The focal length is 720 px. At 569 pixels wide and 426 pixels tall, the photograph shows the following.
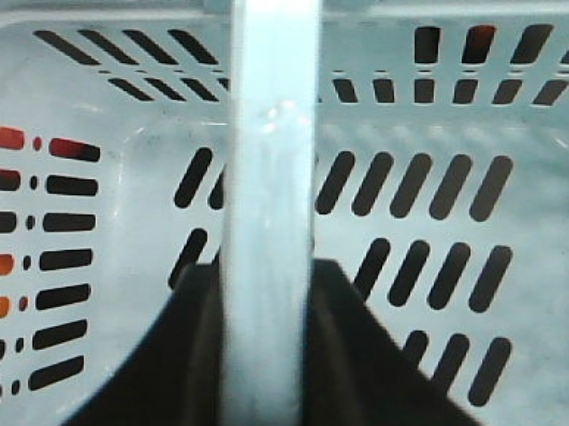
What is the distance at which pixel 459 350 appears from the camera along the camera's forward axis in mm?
330

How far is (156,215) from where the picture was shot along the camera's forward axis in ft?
1.159

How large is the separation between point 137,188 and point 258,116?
0.854 ft

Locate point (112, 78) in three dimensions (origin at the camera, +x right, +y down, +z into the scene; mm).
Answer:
(-73, -57, 301)

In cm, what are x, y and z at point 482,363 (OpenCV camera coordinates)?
(8.4, 6.4, 32.5)

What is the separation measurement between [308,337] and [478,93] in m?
0.214

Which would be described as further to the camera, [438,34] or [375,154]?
[375,154]

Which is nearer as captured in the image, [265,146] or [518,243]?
[265,146]

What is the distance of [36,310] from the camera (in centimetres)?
31.3

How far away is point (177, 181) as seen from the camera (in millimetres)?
354

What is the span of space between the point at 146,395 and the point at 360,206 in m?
0.265

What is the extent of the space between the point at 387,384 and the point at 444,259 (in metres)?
0.255

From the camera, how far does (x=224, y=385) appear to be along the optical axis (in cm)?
10.6

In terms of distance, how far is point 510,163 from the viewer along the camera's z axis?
0.326 metres

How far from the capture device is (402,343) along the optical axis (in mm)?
333

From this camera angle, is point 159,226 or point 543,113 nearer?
point 543,113

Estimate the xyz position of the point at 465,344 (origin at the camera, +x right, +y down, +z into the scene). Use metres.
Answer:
(0.078, 0.057, 0.330)

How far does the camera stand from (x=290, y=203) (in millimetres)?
104

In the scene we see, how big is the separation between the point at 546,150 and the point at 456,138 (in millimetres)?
38

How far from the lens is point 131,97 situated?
32.7 centimetres

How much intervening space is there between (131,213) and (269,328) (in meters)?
0.261

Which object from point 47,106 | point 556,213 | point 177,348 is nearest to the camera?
point 177,348

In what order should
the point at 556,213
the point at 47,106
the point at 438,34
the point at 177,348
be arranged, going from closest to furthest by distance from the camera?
the point at 177,348 → the point at 438,34 → the point at 47,106 → the point at 556,213
